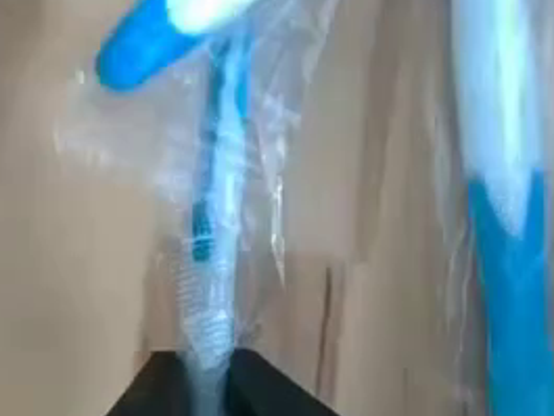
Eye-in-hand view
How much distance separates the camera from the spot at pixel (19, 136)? 13.2 cm
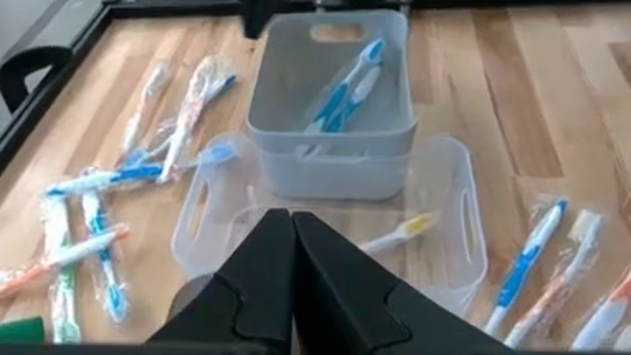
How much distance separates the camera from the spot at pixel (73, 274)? 44.5 cm
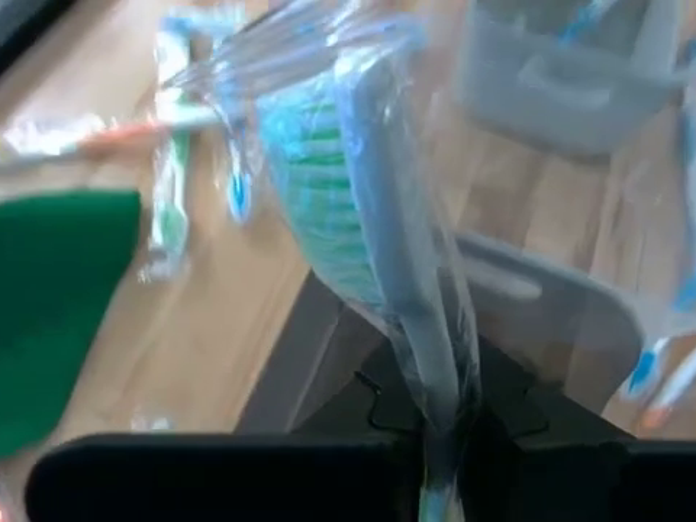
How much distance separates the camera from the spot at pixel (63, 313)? 26.3 cm
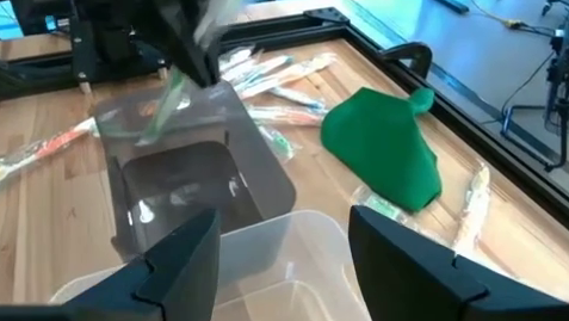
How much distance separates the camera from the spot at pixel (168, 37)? 24.6 cm
